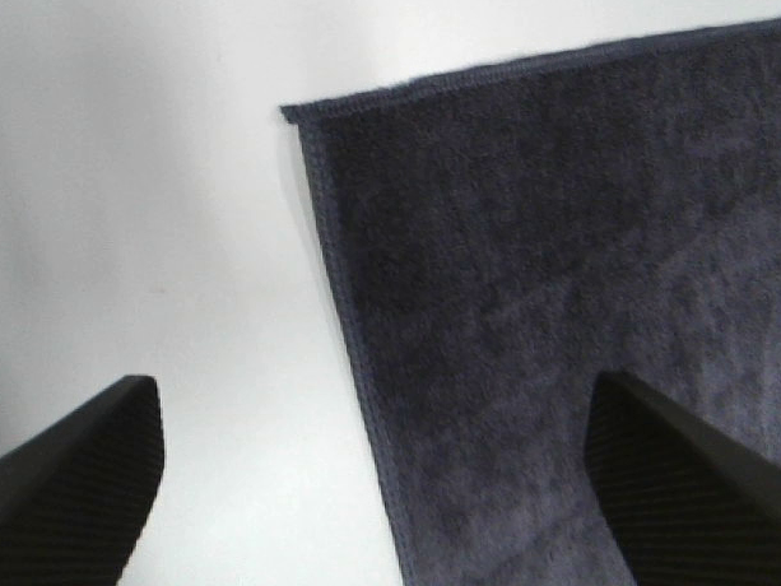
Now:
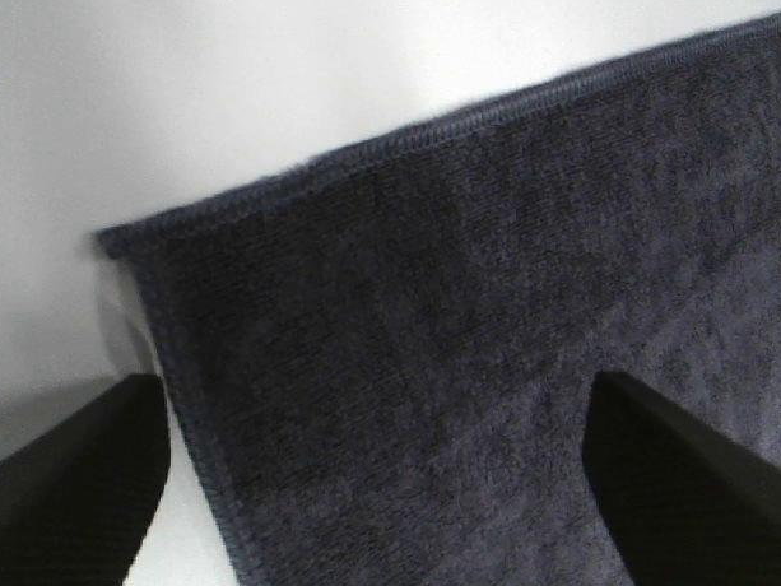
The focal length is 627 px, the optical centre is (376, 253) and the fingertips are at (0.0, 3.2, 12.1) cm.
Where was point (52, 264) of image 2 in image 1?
[254, 123]
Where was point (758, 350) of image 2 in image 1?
[759, 295]
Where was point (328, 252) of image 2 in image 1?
[421, 144]
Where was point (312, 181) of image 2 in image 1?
[412, 94]
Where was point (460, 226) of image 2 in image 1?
[512, 144]
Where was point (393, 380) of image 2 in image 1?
[461, 250]
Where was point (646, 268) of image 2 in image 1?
[658, 204]
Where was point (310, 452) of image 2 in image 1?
[403, 288]
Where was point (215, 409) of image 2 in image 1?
[346, 238]
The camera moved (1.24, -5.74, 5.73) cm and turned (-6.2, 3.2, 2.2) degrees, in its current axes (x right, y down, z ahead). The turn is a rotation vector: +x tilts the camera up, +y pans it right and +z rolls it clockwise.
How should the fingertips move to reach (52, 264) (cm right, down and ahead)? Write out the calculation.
Same point in image 1: (254, 123)
Lens distortion: small
Without the rotation = (254, 123) rotated by (6.2, -3.2, -2.2) degrees = (207, 54)
Parallax in y = 54 - 264 = -210 px
Pixels from centre = 54 - 253 = -199 px
Depth = (focal length * move down - pixels from centre * move ahead) / parallax = (627 * (-5.74) - (-199) * 5.73) / (-210) = (-3598.98 - (-1140.27)) / (-210) = -2458.71 / (-210) = 11.7 cm
Right of the camera = (x - centre x) * depth / focal length = (52 - 376) * 11.7 / 627 = -6.0 cm
Down from the camera = (y - centre y) * depth / focal length = (264 - 253) * 11.7 / 627 = 0.2 cm
Offset = (right, down, depth) - fingertips = (-6.0, 0.2, 11.7) - (0.0, 3.2, 12.1) = (-6.0, -3.0, -0.4) cm
Is that point where the fingertips would close? no
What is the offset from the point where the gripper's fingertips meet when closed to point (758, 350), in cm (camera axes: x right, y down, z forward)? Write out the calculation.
Same point in image 1: (759, 295)
Lens distortion: small
Without the rotation = (759, 295) rotated by (6.2, -3.2, -2.2) degrees = (712, 213)
Parallax in y = 213 - 350 = -137 px
Pixels from centre = 213 - 253 = -40 px
Depth = (focal length * move down - pixels from centre * move ahead) / parallax = (627 * (-5.74) - (-40) * 5.73) / (-137) = (-3598.98 - (-229.2)) / (-137) = -3369.78 / (-137) = 24.6 cm
Right of the camera ~ 14.8 cm
Down from the camera ~ 3.8 cm
Offset = (right, down, depth) - fingertips = (14.8, 3.8, 24.6) - (0.0, 3.2, 12.1) = (14.8, 0.6, 12.5) cm
Is that point where the fingertips would close? no
